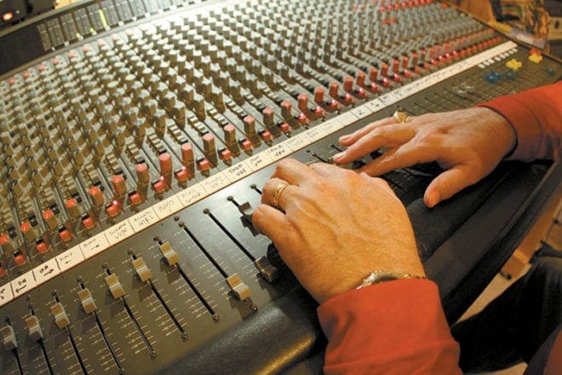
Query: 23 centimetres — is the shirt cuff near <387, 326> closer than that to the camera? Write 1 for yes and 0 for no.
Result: 0
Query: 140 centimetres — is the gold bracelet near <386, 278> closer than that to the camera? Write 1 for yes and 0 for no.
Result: 1
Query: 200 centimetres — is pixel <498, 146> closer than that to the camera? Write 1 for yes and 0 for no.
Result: 1
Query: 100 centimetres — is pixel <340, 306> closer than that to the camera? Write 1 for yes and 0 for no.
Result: 1
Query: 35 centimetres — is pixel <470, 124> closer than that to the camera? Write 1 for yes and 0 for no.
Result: 0
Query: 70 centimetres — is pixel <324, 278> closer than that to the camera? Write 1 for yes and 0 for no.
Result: 1
